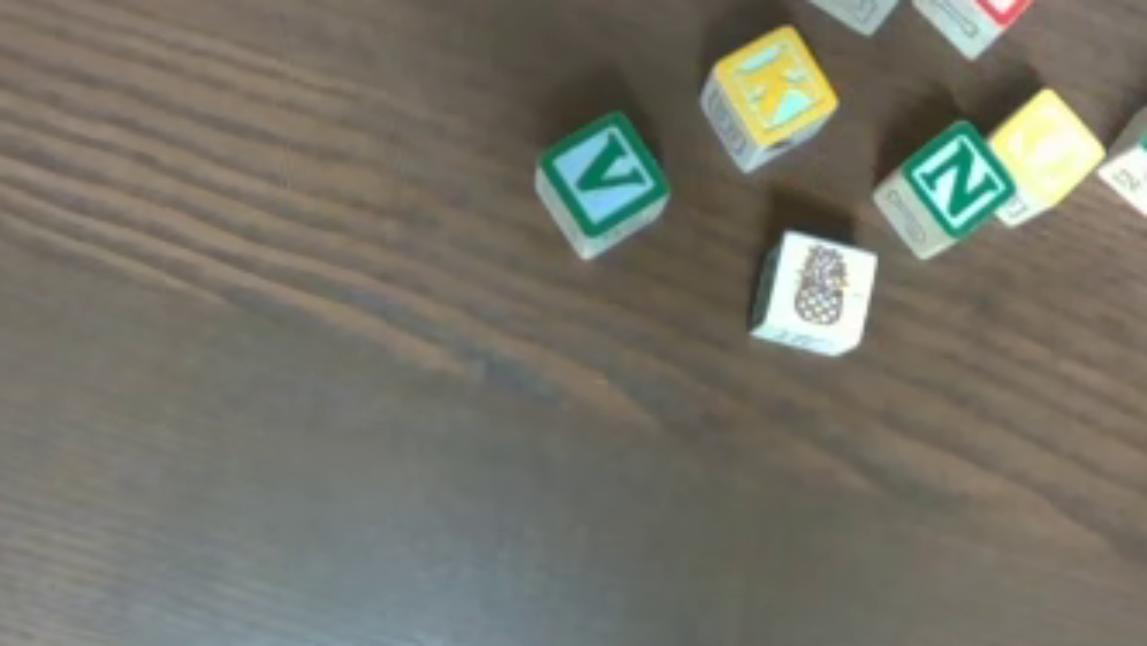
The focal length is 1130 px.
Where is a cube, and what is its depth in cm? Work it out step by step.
Pixel: (599, 177)
Endpoints: (550, 217), (652, 153)
Size in pixels = √((652 − 550)² + (217 − 153)²) = 120 px
Physical size ≈ 3.7 cm
Distance = focal length × physical size / size in pixels = 1130 × 3.7 / 120 = 34.8 cm
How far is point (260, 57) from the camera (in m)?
0.352
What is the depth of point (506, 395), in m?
0.354
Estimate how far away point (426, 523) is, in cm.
34.6
